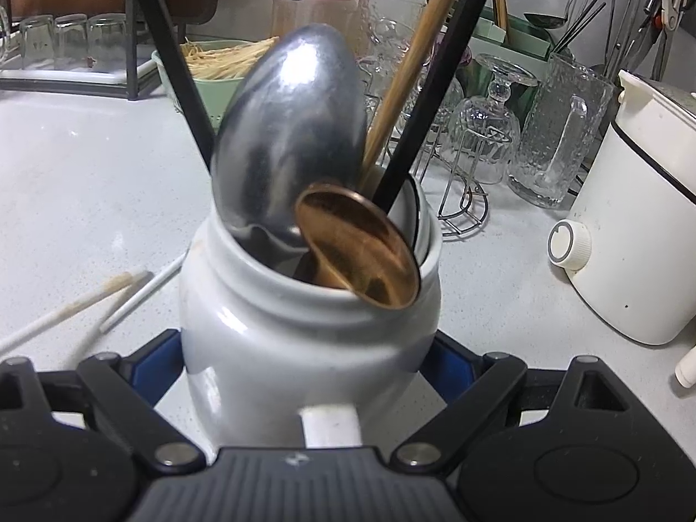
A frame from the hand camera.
width of the copper spoon at pixel 359,254?
1.9 centimeters
Which is farther away in this picture, the silver spoon at pixel 292,137 or the red-lidded jar at pixel 314,4?
the red-lidded jar
Estimate the distance between the camera and the copper spoon at pixel 359,254.
8.1 centimeters
Need to know how long the copper spoon at pixel 359,254 is before moving on.
2.6 centimeters
